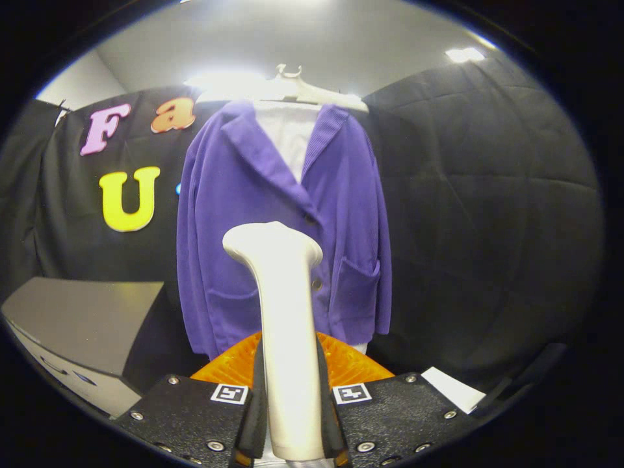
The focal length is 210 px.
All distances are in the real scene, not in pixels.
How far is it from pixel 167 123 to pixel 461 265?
1419 mm

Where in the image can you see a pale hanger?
(292, 88)

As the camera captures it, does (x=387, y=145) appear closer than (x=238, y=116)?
No

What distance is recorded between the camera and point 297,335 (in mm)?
109

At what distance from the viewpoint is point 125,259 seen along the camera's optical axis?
0.669 meters

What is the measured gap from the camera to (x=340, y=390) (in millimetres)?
62

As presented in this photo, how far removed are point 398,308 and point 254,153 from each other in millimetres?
904

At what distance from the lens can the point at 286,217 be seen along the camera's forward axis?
1.149 feet

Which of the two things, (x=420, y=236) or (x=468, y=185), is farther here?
(x=420, y=236)

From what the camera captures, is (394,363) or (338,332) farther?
(394,363)

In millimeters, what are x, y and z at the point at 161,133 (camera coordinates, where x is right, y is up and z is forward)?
(-689, 563, 710)

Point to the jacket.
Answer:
(285,221)

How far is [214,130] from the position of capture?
11.92 inches

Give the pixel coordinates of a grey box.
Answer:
(84,325)

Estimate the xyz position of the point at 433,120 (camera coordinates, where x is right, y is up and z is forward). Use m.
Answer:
(0.511, 0.530, 0.641)

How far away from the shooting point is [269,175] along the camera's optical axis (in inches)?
12.48

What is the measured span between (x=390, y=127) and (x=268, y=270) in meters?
1.071

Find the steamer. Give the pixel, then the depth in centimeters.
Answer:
[285,325], 11.3 centimeters

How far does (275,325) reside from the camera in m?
0.113

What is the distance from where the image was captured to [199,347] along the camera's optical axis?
353 mm

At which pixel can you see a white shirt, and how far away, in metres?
(288,140), 0.362 metres

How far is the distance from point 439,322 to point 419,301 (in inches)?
5.60
